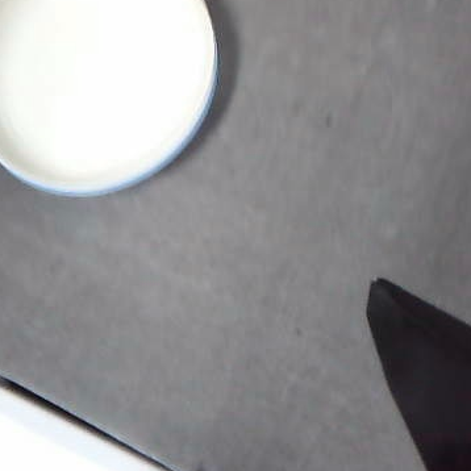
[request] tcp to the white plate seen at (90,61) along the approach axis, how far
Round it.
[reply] The approach depth from the fingertips to the white plate is about 0.37 m.
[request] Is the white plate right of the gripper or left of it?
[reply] With the gripper as reference, the white plate sits to the left.
